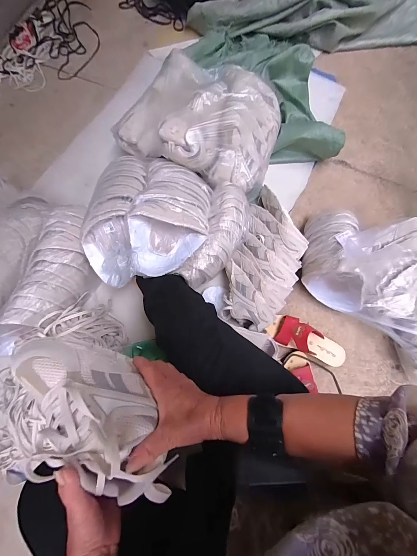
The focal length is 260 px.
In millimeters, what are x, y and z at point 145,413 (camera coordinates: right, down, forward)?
(-75, 161, 313)

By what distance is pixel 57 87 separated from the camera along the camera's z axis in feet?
3.325

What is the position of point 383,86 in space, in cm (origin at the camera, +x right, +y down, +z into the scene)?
(68.9, -75.6, 104.1)

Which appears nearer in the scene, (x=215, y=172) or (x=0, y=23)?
(x=215, y=172)

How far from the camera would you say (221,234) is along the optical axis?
66.3 centimetres

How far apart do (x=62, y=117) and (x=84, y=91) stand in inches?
5.64

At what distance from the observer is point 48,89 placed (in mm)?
1009

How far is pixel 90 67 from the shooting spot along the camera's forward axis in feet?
3.399

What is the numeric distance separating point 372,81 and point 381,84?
3.8 centimetres

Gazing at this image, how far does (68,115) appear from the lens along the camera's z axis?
999mm

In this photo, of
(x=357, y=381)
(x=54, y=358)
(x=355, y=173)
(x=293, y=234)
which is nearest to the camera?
(x=54, y=358)

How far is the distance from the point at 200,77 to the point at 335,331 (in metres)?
0.882

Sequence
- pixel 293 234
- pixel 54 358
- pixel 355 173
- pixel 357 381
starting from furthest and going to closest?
pixel 355 173, pixel 357 381, pixel 293 234, pixel 54 358

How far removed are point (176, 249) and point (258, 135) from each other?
42.2 centimetres

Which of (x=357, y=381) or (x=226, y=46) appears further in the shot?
(x=226, y=46)

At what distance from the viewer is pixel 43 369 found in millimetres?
318

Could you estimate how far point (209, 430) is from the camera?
298mm

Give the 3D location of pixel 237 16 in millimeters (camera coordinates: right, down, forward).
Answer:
(107, -959, 965)

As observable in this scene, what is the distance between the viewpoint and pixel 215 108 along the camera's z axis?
73.2cm

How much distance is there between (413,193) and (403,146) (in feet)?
0.714

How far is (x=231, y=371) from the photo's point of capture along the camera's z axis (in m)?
0.400

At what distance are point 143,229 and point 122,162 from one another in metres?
0.294

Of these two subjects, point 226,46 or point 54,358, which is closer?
point 54,358
